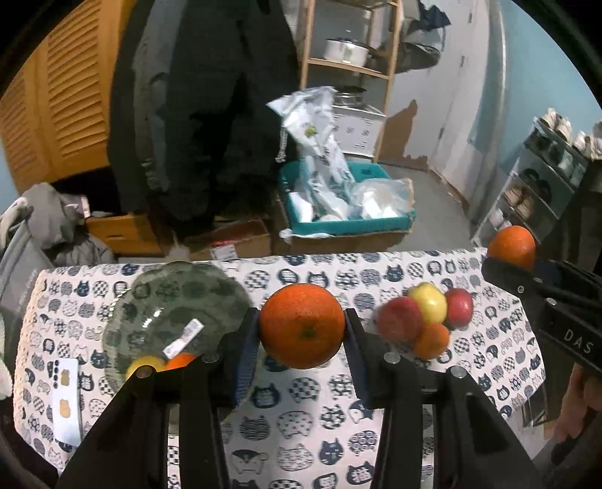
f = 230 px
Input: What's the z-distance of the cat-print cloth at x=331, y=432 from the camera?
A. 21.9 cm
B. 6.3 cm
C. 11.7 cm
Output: A
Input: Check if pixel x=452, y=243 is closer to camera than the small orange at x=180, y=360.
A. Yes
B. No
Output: B
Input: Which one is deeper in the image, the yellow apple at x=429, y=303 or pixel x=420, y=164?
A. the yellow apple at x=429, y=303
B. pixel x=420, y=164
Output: B
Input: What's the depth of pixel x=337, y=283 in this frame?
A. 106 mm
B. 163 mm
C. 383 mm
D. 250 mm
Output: C
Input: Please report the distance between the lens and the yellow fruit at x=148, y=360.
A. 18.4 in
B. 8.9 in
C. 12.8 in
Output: B
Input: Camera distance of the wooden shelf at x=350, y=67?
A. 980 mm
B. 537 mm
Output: B
